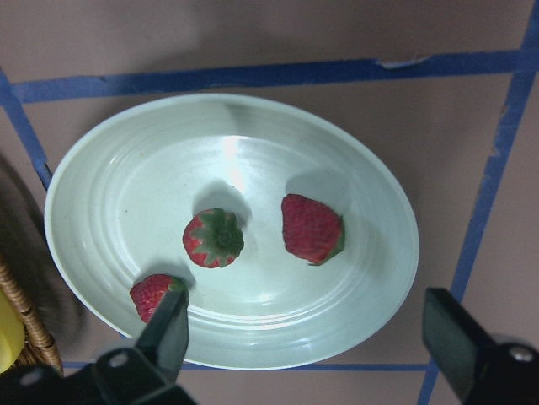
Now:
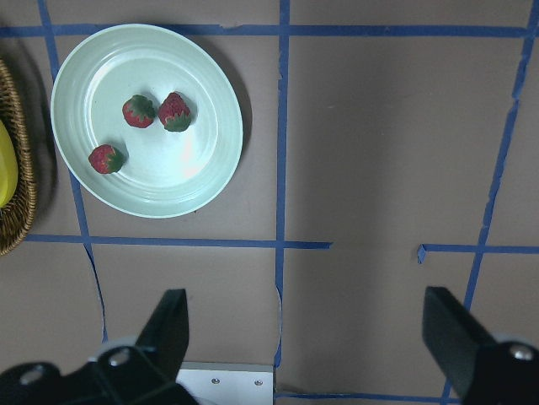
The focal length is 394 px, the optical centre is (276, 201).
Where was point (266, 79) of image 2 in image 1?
[463, 157]
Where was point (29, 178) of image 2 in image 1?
[40, 343]
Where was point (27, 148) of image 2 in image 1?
[25, 309]
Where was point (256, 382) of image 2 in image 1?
out of view
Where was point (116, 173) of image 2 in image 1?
hidden
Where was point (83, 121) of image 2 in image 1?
[111, 243]
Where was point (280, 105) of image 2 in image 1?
[482, 197]
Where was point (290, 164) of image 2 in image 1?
[476, 279]
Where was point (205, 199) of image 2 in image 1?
[331, 344]
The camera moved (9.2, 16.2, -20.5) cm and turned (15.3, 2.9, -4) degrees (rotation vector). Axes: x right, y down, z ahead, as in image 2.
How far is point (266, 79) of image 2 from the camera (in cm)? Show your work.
Match in image 1: (463, 157)
Lens distortion: small
Without the rotation = (463, 157) rotated by (-15.3, -2.9, 4) degrees = (440, 275)
Shift in y = 275 - 79 = 196 px
Pixels from centre = 275 - 201 = 74 px
Depth = (focal length × move down - pixels from centre × move ahead) / shift = (394 × 16.2 - 74 × (-20.5)) / 196 = (6382.8 - (-1517)) / 196 = 7899.8 / 196 = 40.3 cm
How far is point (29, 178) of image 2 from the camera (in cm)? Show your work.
Match in image 1: (40, 343)
Lens distortion: small
Without the rotation = (40, 343) rotated by (-15.3, -2.9, 4) degrees = (-41, 464)
Shift in y = 464 - 178 = 286 px
Pixels from centre = 464 - 201 = 263 px
Depth = (focal length × move down - pixels from centre × move ahead) / shift = (394 × 16.2 - 263 × (-20.5)) / 286 = (6382.8 - (-5391.5)) / 286 = 11774.3 / 286 = 41.2 cm
